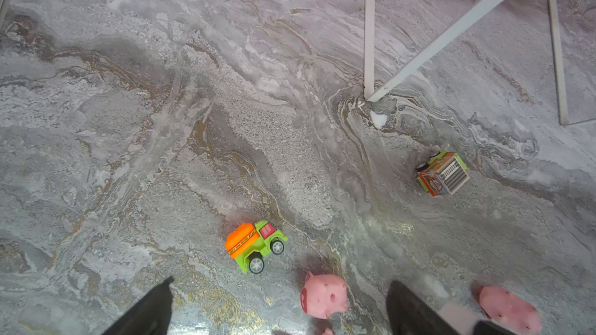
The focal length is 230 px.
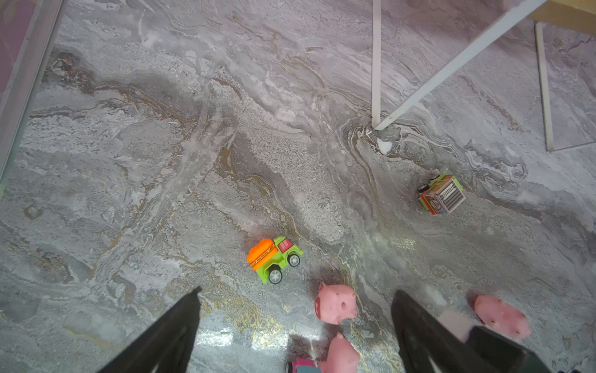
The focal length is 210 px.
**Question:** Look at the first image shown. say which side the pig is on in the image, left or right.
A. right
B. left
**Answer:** A

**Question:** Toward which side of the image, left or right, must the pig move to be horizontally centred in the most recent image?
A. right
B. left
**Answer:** B

